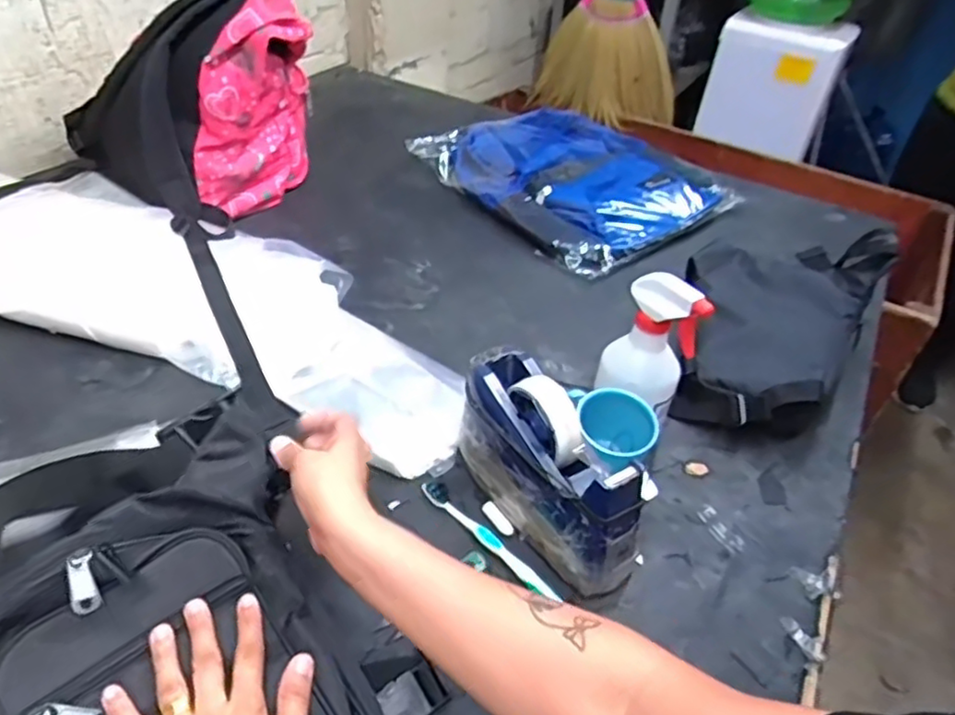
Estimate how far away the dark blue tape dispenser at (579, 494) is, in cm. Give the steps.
Opposite edges: (466, 383), (636, 555)
Actual size ≈ 21.5 cm
Apparent size = sqrt((636 - 466)^2 + (555 - 383)^2) = 242 px
Focal length ≈ 650 px
Distance from the camera = focal length * actual size / apparent size = 650 * 21.5 / 242 = 57.7 cm
